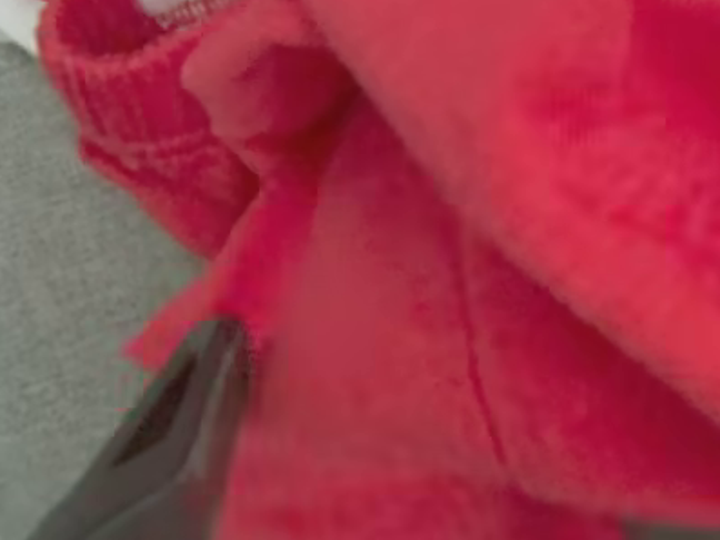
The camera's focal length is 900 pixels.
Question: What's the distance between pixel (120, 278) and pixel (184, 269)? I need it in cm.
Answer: 1.1

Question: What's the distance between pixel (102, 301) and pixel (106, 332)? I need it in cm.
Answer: 0.5

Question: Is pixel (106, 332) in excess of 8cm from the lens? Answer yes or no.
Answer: Yes.

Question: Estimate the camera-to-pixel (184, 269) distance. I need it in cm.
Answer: 15.2

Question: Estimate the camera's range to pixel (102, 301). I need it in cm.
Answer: 15.3

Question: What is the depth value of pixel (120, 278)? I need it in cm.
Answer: 15.3

